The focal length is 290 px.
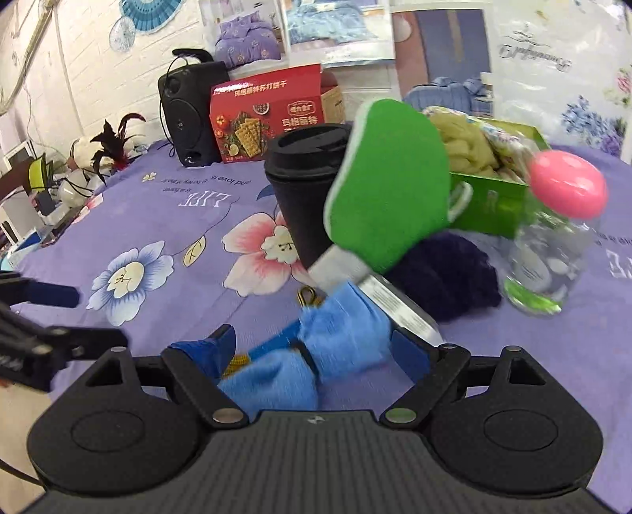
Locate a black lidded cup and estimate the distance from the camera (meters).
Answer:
(309, 186), 0.207 meters

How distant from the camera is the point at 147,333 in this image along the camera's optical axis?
24.4 centimetres

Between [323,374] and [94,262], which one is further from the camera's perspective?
[94,262]

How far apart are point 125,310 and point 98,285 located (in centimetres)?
9.1

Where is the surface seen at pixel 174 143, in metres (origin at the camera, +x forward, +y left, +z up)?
(0.575, 0.319, 0.257)

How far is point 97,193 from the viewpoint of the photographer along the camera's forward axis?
1.944 ft

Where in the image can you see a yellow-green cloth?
[462,146]

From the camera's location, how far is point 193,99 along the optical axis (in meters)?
0.487

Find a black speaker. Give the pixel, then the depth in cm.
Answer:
(190, 114), 50.7 cm

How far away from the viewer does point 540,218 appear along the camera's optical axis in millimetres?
164

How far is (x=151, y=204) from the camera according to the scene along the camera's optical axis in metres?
0.473

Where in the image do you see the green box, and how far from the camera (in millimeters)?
(490,201), 257 millimeters

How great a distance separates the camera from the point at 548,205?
15.2cm

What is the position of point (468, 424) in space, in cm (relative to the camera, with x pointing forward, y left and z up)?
(4.7, -3.0, -3.3)

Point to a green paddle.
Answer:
[391, 189]

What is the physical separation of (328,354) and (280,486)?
5.49 inches

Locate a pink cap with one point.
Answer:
(568,185)

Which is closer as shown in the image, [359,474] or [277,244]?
[359,474]

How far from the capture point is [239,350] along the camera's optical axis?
22.1 cm

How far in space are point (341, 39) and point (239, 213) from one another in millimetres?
369

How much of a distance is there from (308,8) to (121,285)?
56.0 cm

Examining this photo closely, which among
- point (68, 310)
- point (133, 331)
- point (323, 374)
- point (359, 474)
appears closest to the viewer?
point (359, 474)

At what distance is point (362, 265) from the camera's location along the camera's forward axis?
0.206 metres
